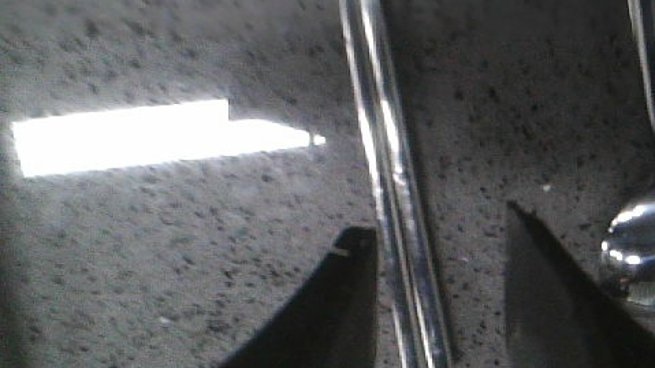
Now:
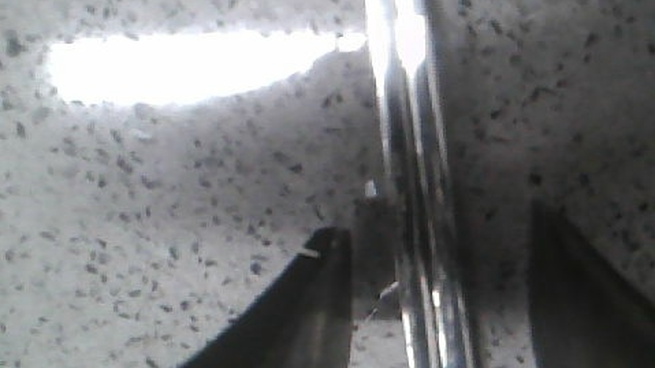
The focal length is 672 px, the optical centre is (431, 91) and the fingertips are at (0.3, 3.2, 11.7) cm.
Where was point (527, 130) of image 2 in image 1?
[450, 61]
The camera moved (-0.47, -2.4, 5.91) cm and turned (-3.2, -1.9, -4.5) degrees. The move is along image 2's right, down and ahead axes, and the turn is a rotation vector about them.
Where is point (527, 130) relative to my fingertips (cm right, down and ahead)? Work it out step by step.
In image 1: (450, 61)
Lens distortion: small
With the camera's turn undone = (450, 61) rotated by (3.2, 1.9, 4.5) degrees = (476, 26)
Parallax in y = 26 - 130 = -104 px
Pixels from centre = 26 - 91 = -65 px
Depth = (focal length · move down - pixels from centre · move ahead) / parallax = (672 · (-2.4) - (-65) · 5.91) / (-104) = (-1612.8 - (-384.15)) / (-104) = -1228.65 / (-104) = 11.8 cm
Right of the camera = (x - centre x) · depth / focal length = (527 - 431) · 11.8 / 672 = 1.7 cm
Down from the camera = (y - centre y) · depth / focal length = (130 - 91) · 11.8 / 672 = 0.7 cm
From the fingertips = (right, down, depth) - fingertips = (1.7, 0.7, 11.8) - (0.3, 3.2, 11.7) = (1.4, -2.5, 0.1) cm
Would closing now pinch that exact spot? no
